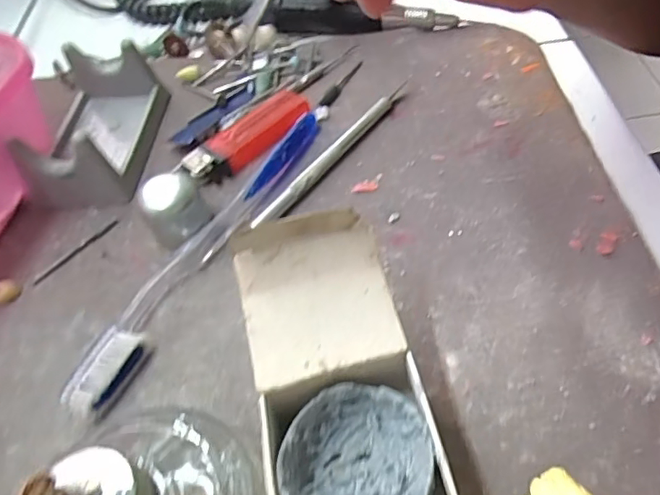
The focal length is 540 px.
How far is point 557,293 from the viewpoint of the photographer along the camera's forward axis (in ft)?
0.745

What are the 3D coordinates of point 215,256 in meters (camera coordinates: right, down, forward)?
(-0.055, 0.004, 0.270)

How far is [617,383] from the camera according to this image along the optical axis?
0.200m

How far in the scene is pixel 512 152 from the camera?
0.283 m

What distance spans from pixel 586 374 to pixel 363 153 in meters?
0.162

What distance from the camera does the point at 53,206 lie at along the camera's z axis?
306mm

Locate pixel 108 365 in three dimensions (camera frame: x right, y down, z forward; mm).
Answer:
(-88, 47, 228)

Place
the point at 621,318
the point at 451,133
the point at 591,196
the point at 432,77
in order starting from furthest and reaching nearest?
the point at 432,77
the point at 451,133
the point at 591,196
the point at 621,318

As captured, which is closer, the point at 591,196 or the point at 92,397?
the point at 92,397

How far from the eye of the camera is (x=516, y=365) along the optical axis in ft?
0.692

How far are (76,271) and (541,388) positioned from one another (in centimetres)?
22.3

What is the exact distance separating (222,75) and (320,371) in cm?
24.3

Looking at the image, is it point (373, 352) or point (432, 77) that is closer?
point (373, 352)

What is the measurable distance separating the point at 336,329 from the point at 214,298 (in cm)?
8.4

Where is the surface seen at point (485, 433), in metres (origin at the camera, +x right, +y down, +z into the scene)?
(0.059, 0.070, 0.197)

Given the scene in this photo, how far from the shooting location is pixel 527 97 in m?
0.309

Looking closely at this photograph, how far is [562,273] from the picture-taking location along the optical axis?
9.16 inches

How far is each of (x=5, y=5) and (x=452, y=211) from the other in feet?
1.459

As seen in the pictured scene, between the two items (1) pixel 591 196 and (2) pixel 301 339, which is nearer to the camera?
(2) pixel 301 339

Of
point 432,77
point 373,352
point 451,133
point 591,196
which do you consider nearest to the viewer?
point 373,352

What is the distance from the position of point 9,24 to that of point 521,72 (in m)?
0.442

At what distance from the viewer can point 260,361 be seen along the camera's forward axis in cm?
18.8

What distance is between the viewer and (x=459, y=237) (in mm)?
255
